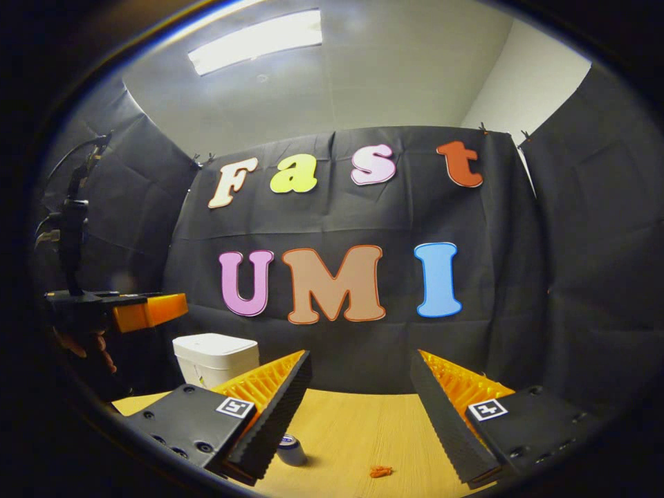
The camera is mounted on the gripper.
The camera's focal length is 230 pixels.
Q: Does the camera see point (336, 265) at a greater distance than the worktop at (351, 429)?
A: Yes
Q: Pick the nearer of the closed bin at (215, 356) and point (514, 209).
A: closed bin at (215, 356)
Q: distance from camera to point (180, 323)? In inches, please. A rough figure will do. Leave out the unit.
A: 37
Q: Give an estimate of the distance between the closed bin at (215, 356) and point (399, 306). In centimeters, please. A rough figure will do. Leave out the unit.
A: 59
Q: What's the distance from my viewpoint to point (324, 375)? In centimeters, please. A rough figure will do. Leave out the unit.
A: 73
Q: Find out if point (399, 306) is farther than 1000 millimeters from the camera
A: No
